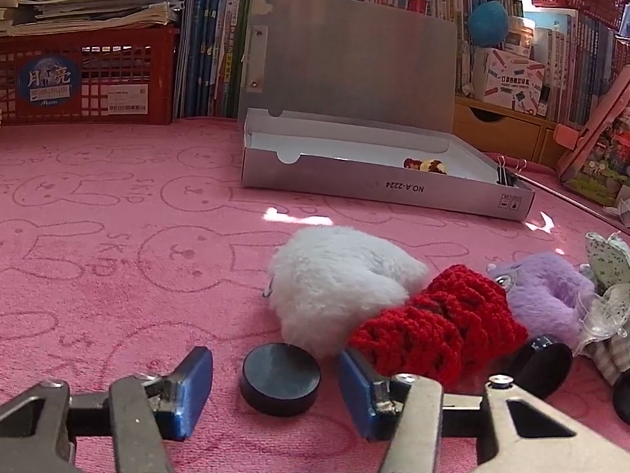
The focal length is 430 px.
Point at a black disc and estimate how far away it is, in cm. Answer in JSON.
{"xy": [278, 382], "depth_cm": 16.9}
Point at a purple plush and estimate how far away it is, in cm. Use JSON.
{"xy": [550, 296], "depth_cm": 19.5}
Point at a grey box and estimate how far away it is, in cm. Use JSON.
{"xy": [349, 86], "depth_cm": 57.2}
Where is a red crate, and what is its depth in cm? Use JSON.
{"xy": [109, 73], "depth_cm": 52.7}
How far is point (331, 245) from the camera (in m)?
0.21
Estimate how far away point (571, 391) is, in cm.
18.8
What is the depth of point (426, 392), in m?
0.09
